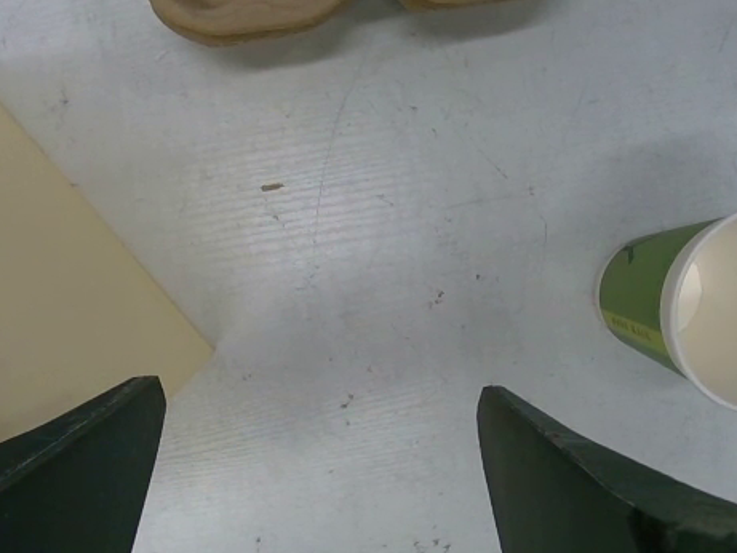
If you stretched a string from pixel (462, 75) straight to pixel (589, 51), how long would it be? Use centimeters. 7.2 cm
Distance of pixel (510, 416) relative to pixel (443, 382)? Use centimeters. 24.8 cm
What depth does the camera see pixel (462, 75) at? Use centimeters. 36.1 cm
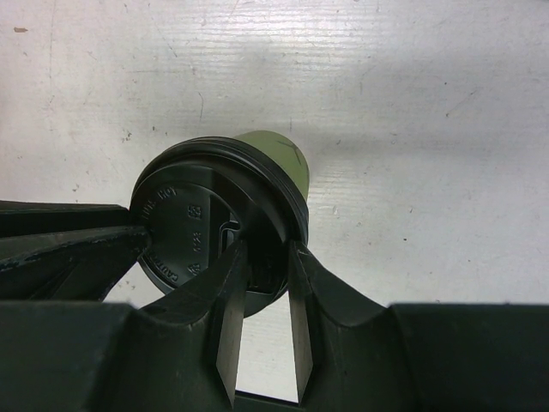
If you stretched a string from pixel (475, 49) straight to pixel (516, 129), how long would it be? Use centimeters. 5.6 cm
Distance of pixel (519, 132) relative to pixel (340, 83)? Use centimeters. 11.6 cm
What depth does the camera see pixel (317, 21) at? Use centimeters. 21.2 cm
